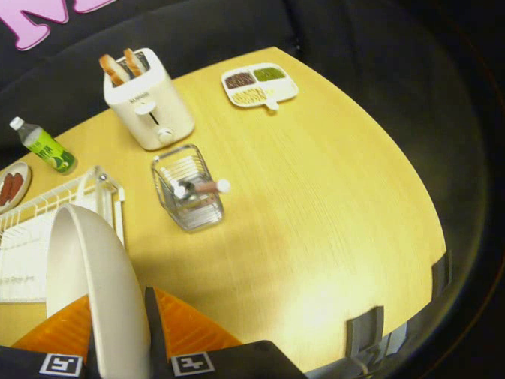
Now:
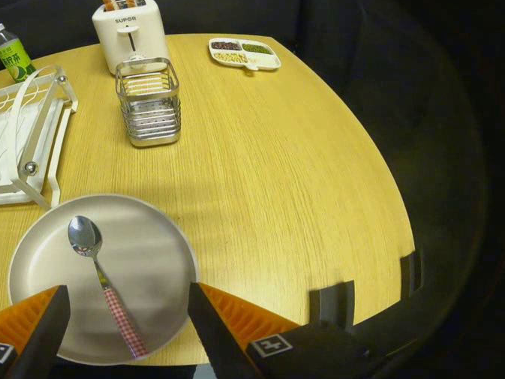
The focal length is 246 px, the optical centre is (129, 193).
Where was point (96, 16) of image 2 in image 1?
[108, 98]
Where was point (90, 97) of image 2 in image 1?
[132, 180]
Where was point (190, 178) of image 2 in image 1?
[242, 253]
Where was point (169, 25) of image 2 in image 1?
[175, 64]
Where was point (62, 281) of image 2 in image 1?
hidden
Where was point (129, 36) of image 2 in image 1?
[149, 114]
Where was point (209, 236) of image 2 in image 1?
[260, 296]
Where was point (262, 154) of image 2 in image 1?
[300, 212]
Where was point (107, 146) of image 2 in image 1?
[163, 234]
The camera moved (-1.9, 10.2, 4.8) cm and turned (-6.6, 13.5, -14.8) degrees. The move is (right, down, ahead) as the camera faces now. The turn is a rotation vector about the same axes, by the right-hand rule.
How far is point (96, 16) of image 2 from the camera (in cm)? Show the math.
Same point in image 1: (108, 98)
Lens distortion: too large to triangulate
Estimated depth ~ 31.4 cm
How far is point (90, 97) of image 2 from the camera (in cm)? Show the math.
Same point in image 1: (132, 180)
Lens distortion: too large to triangulate
Estimated depth ~ 41.5 cm
